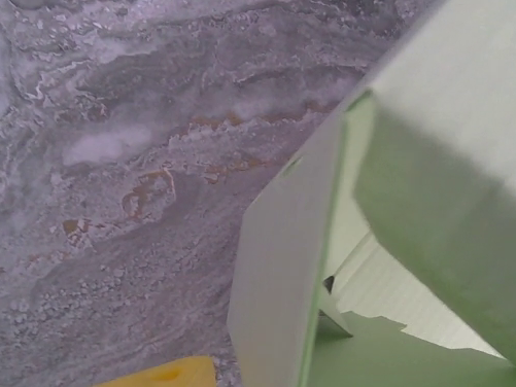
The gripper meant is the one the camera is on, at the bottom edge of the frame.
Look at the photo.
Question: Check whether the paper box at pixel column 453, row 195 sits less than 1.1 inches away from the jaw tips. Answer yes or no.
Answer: no

